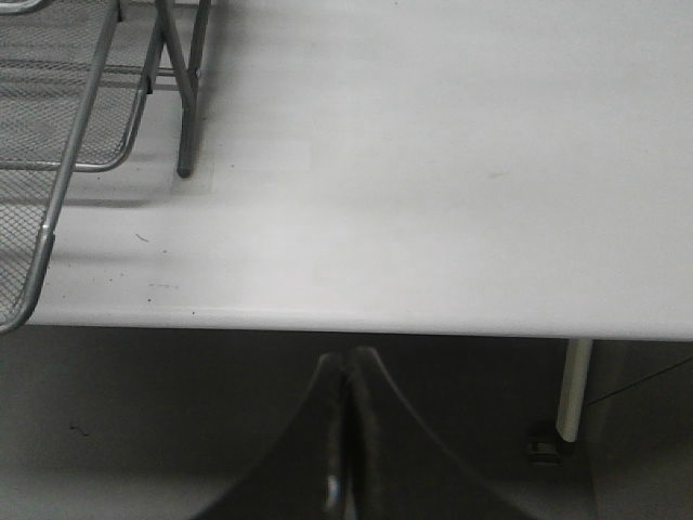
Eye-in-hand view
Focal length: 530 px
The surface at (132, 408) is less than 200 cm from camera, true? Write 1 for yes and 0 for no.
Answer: 1
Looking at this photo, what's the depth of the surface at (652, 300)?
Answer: 37.7 cm
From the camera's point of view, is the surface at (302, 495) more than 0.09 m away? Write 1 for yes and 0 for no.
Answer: 0
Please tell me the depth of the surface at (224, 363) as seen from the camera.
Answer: 90.5 cm
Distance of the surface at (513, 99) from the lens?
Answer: 45.5 cm
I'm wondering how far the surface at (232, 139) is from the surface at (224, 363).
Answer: 56.5 cm
